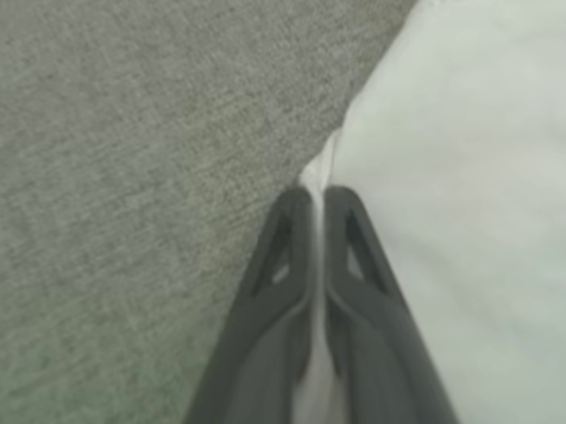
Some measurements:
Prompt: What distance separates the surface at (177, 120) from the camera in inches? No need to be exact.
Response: Approximately 4 inches.

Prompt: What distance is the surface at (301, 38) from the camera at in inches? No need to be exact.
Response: The camera is 4 inches from the surface at (301, 38).

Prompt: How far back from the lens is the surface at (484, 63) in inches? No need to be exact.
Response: Its depth is about 4 inches.

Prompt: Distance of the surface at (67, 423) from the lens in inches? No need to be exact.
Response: Looks like 4 inches.

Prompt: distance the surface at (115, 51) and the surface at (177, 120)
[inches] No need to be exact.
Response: Straight line: 1 inch.

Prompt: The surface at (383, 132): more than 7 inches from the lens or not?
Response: no

